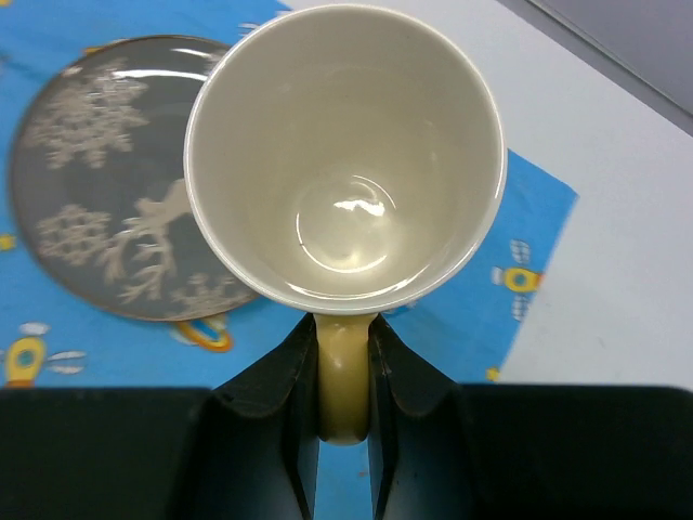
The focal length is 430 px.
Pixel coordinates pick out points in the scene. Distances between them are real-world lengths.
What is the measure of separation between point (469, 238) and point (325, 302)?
0.039 meters

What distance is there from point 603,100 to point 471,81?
1.263ft

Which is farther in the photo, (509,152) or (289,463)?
(509,152)

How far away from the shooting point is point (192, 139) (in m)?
0.105

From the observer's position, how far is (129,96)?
0.310 m

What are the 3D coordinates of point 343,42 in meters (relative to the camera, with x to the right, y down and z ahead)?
(0.000, -0.059, 0.117)

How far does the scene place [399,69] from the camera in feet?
0.396

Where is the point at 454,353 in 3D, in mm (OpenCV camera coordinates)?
(85, 72, 324)

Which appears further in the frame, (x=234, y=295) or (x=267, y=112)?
(x=234, y=295)

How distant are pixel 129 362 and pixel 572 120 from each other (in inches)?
16.65

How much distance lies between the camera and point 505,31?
403 millimetres

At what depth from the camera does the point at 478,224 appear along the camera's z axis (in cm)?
10.6

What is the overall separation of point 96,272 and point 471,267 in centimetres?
27.3

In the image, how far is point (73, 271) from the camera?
0.273 metres

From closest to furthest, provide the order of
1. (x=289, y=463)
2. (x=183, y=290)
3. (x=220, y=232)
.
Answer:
(x=289, y=463) → (x=220, y=232) → (x=183, y=290)

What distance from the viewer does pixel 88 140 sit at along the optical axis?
0.979 feet

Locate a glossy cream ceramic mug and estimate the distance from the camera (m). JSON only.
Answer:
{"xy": [347, 163], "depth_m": 0.150}

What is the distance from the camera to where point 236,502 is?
5.0cm
